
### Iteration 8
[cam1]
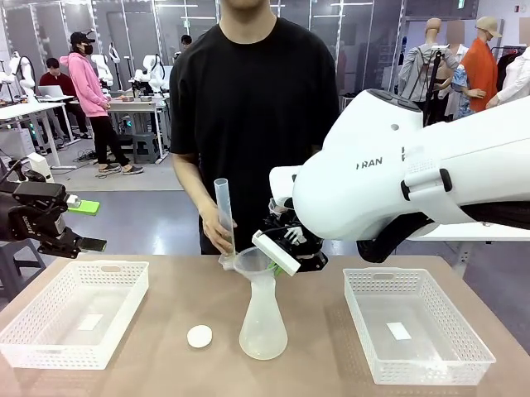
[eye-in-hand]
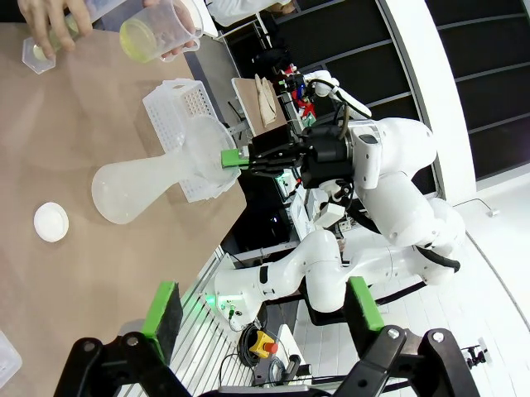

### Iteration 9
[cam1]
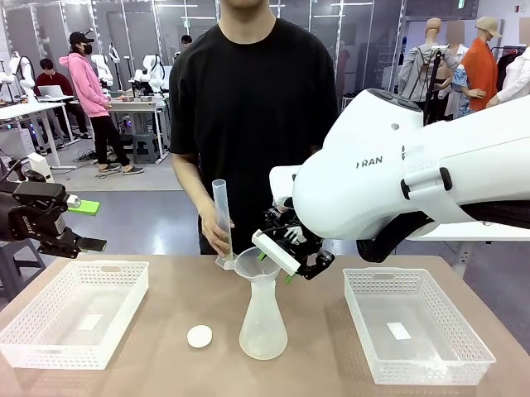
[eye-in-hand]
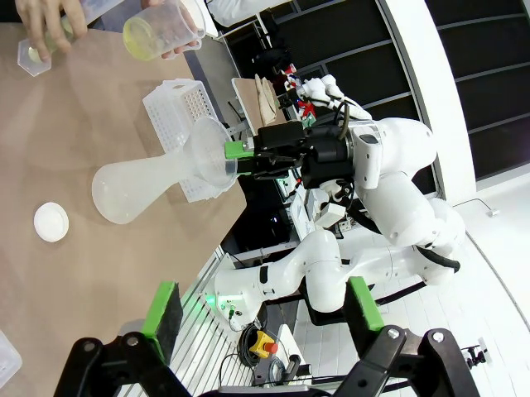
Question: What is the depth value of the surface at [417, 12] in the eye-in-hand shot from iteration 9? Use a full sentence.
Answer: The distance between the lens and the surface at [417, 12] in the eye-in-hand shot from iteration 9 is 3403 mm.

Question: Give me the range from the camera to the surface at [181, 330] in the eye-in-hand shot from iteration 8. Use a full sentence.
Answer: The surface at [181, 330] in the eye-in-hand shot from iteration 8 appears at a camera distance of 713 mm.

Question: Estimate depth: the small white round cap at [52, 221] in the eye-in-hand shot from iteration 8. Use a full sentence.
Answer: The range from the camera to the small white round cap at [52, 221] in the eye-in-hand shot from iteration 8 is 336 mm.

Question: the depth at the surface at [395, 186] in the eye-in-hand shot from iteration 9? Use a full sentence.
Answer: The camera sees the surface at [395, 186] in the eye-in-hand shot from iteration 9 at a depth of 477 mm.

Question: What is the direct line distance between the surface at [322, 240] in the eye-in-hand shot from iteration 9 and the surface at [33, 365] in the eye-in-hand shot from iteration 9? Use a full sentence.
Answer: The estimated distance from the surface at [33, 365] in the eye-in-hand shot from iteration 9 to the surface at [322, 240] in the eye-in-hand shot from iteration 9 is 748 mm.

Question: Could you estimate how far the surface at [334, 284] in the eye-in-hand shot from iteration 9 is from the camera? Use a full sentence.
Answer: The surface at [334, 284] in the eye-in-hand shot from iteration 9 sits 757 mm from the camera.

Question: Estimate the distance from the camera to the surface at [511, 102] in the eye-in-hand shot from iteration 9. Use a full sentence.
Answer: From the look of it, the surface at [511, 102] in the eye-in-hand shot from iteration 9 is 3496 mm from the camera.

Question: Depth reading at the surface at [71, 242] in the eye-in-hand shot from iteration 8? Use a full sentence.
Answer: From where the picture was taken, the surface at [71, 242] in the eye-in-hand shot from iteration 8 is about 363 mm away.

